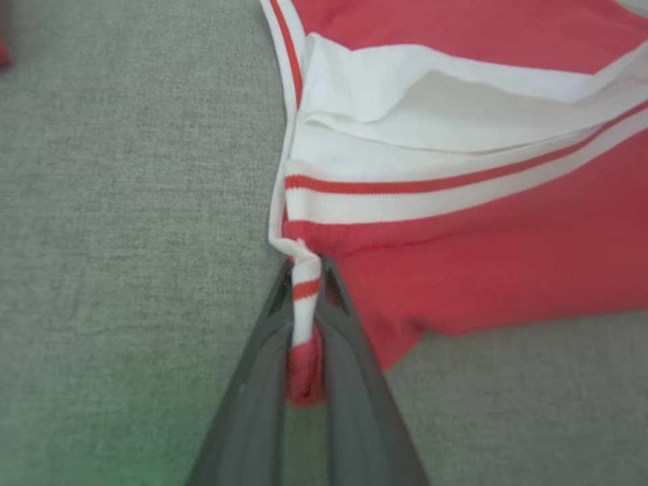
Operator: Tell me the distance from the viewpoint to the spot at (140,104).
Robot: 11.4 centimeters
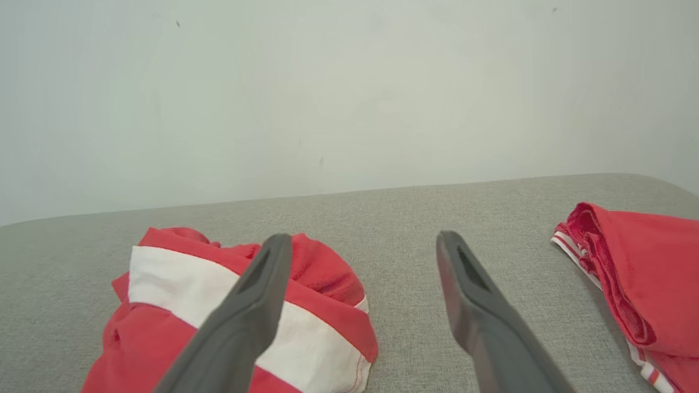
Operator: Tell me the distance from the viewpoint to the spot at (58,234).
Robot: 48.8 centimeters
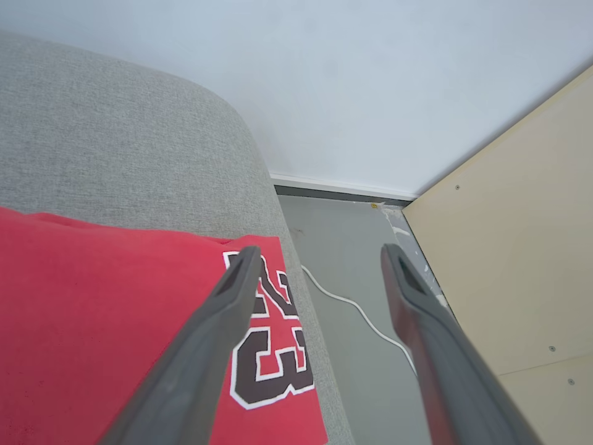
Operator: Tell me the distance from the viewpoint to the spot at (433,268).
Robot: 94.0 centimeters
